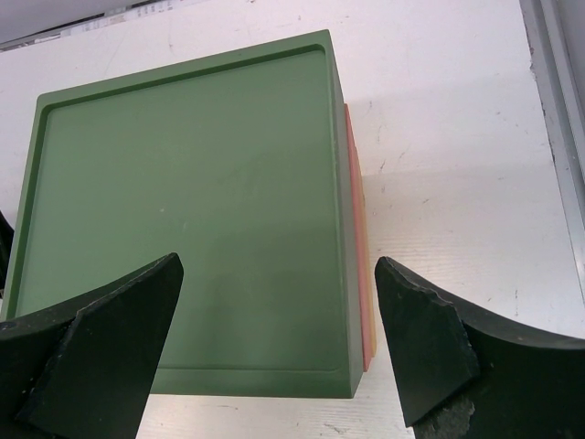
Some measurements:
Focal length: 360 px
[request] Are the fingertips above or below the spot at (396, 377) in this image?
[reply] above
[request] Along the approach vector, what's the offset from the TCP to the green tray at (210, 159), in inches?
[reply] 2.7 in
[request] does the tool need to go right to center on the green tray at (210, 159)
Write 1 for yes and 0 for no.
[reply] 0
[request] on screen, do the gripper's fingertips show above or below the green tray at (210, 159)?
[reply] below
